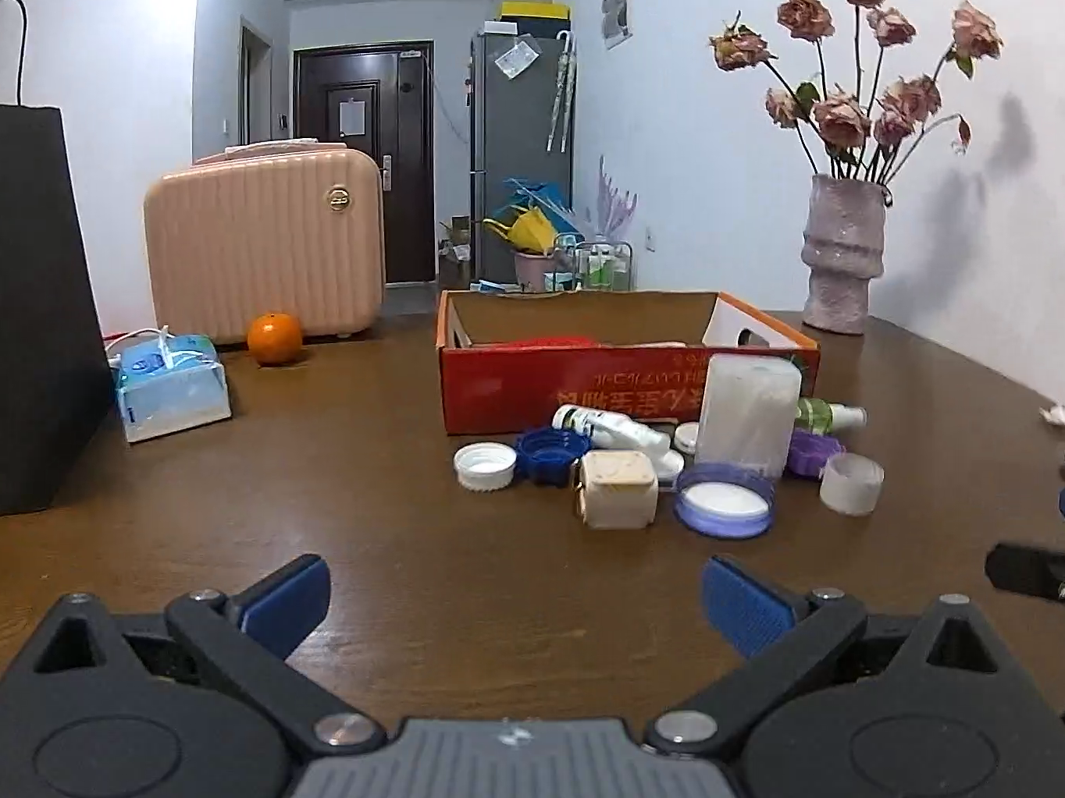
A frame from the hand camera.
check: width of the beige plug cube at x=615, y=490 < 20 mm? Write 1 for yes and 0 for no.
0
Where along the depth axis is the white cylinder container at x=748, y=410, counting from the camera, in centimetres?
35.8
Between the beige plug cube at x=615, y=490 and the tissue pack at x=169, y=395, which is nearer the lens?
beige plug cube
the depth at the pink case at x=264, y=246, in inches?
24.3
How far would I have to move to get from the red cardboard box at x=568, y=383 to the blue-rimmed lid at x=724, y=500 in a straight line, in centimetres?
15.0
